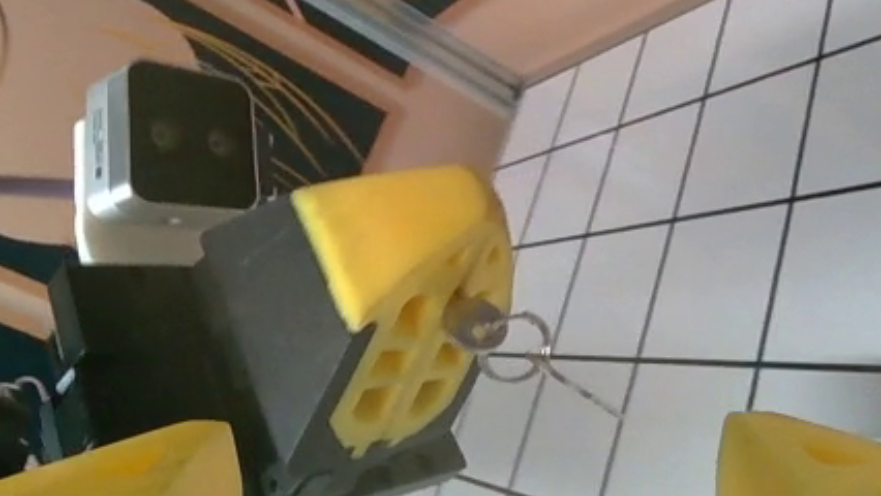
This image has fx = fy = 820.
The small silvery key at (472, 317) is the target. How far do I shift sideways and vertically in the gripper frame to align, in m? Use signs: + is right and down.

[0.001, 0.037]

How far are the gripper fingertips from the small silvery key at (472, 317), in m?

0.084

